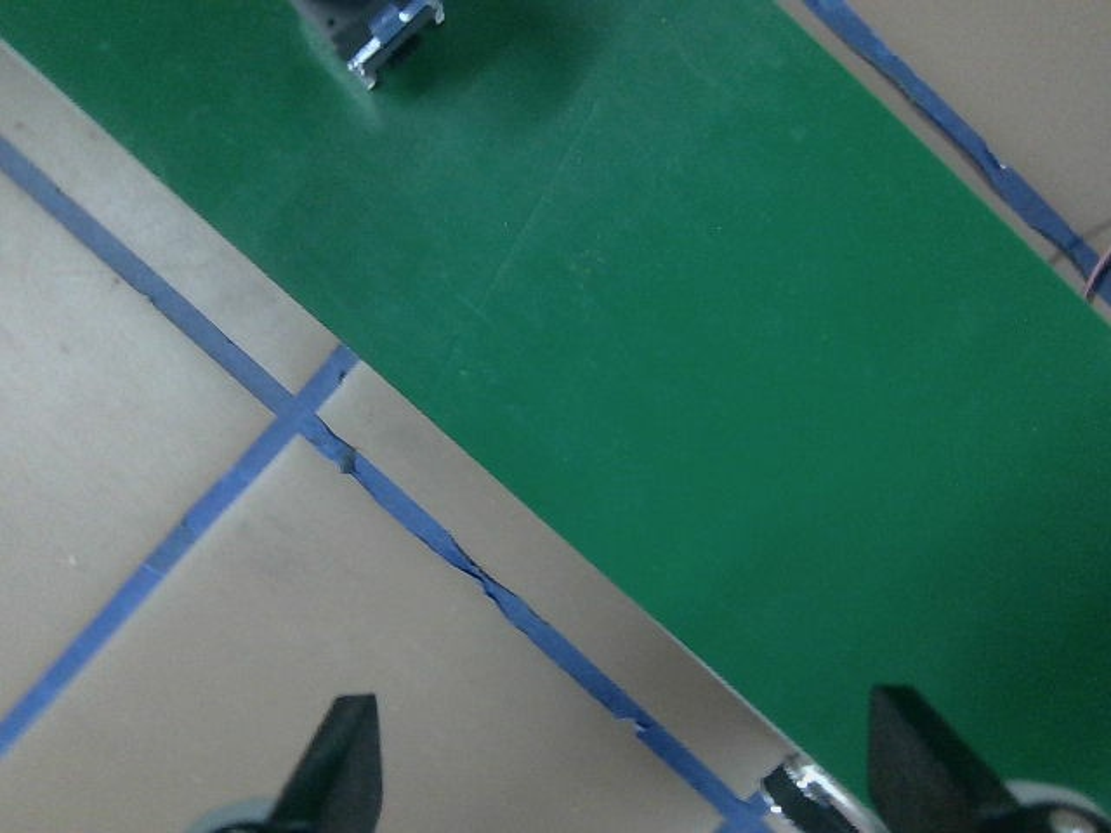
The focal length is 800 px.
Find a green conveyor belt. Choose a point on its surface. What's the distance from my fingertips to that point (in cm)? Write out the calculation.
Where the fingertips would meet: at (620, 712), depth ≈ 16.0 cm
Green conveyor belt: at (631, 238), depth ≈ 22.5 cm
Ahead = object depth - fingertip depth = 22.5 - 16.0 = 6.5 cm
Right of the fingertips ≈ 0.8 cm
Down from the fingertips ≈ -10.8 cm
Total distance = sqrt(ahead^2 + right^2 + down^2) = sqrt(6.5^2 + 0.8^2 + (-10.8)^2) = 12.6 cm
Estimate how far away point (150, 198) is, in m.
0.298
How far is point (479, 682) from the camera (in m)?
0.316
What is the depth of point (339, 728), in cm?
13.0
